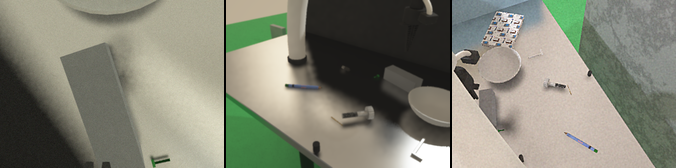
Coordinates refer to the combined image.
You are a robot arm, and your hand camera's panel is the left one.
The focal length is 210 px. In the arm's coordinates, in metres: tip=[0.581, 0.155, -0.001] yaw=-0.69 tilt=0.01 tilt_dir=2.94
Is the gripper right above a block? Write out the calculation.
Block: at (103, 106)
Spot straight below the gripper: (107, 120)
Error right in the picture ≈ -0.004 m
Error up in the picture ≈ 0.014 m
Picture right, in the arm's axes = (cos(yaw), sin(yaw)) = (cos(-0.69), sin(-0.69)) = (0.771, -0.637)
Picture up, in the arm's axes = (-sin(yaw), cos(yaw)) = (0.637, 0.771)
Move = error right × picture right + error up × picture up = -0.004 × (0.771, -0.637) + 0.014 × (0.637, 0.771) = (0.006, 0.013) m
New position = tip + move = (0.581, 0.155) + (0.006, 0.013) = (0.587, 0.168) m
Length of the move = √(0.006² + 0.013²) = 0.014 m
Lined up (within 0.02 m)? 0.014 < 0.02, so yes
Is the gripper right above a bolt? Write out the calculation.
Bolt: at (160, 161)
Spot straight below the gripper: (107, 120)
Error right in the picture ≈ 0.063 m
Error up in the picture ≈ -0.069 m
Picture right, in the arm's axes = (cos(yaw), sin(yaw)) = (cos(-0.69), sin(-0.69)) = (0.771, -0.637)
Picture up, in the arm's axes = (-sin(yaw), cos(yaw)) = (0.637, 0.771)
Move = error right × picture right + error up × picture up = 0.063 × (0.771, -0.637) + (-0.069) × (0.637, 0.771) = (0.005, -0.093) m
New position = tip + move = (0.581, 0.155) + (0.005, -0.093) = (0.586, 0.062) m
Length of the move = √(0.005² + (-0.093)²) = 0.093 m
Lined up (within 0.02 m)? 0.093 ≥ 0.02, so no
